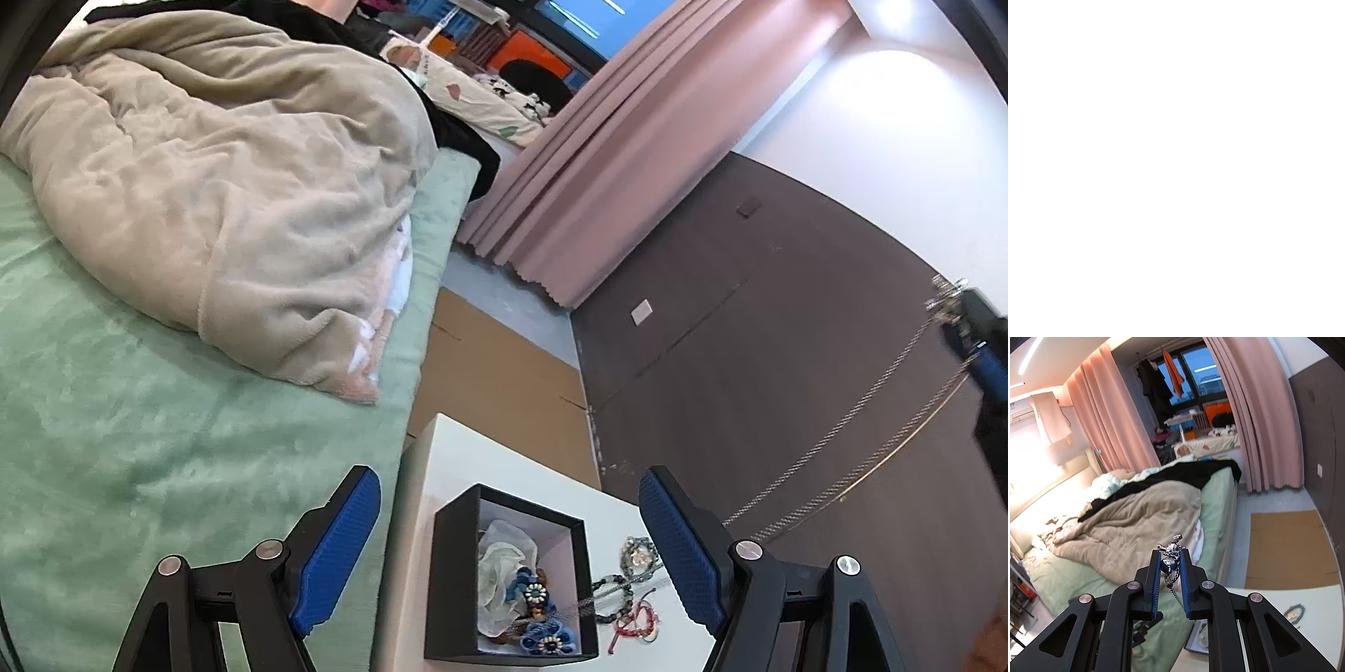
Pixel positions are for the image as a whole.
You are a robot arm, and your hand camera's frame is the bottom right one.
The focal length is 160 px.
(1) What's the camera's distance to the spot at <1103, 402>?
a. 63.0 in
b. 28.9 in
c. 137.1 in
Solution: a
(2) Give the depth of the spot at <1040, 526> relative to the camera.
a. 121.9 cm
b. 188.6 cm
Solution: a
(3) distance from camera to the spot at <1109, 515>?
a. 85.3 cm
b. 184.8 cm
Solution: a
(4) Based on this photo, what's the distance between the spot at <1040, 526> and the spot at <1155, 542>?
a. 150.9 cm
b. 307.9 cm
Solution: a
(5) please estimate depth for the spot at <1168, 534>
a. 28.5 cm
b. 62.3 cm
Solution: b
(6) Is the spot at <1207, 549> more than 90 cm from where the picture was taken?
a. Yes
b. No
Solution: b
